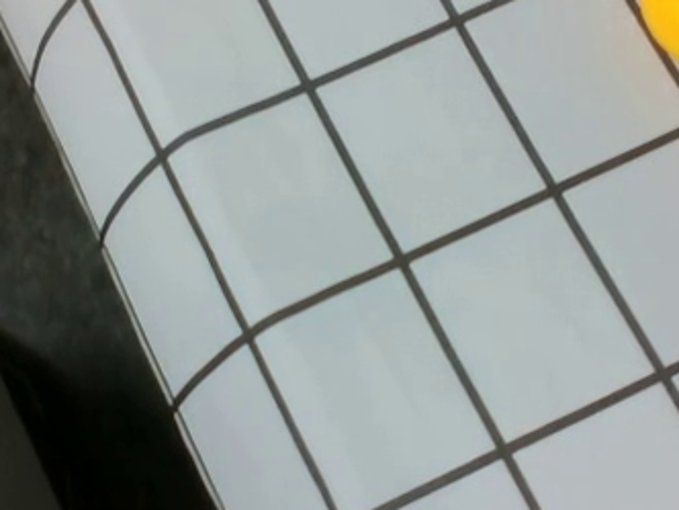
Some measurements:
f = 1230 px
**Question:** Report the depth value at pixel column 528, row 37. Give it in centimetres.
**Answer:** 33.6

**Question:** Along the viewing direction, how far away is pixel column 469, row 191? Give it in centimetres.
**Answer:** 32.4

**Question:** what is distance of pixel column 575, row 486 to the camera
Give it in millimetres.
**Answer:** 304

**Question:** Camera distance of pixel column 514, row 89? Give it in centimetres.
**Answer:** 33.2

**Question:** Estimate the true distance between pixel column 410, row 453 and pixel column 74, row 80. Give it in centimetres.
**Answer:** 13.6

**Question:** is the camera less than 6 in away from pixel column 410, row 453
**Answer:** no

